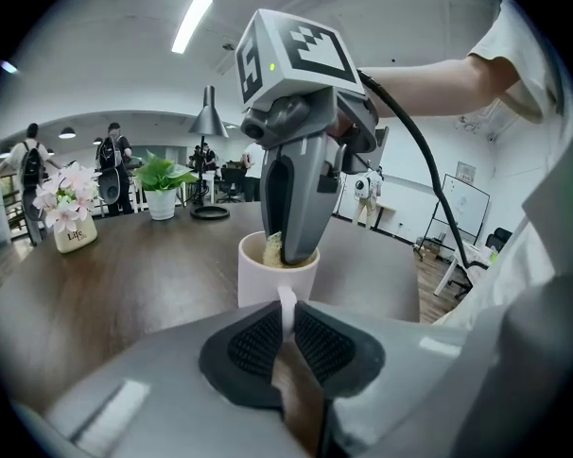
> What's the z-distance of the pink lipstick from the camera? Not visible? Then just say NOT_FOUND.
NOT_FOUND
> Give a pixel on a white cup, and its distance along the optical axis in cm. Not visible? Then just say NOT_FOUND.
<276, 275>, 11.4cm
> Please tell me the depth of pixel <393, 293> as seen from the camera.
about 22.0cm
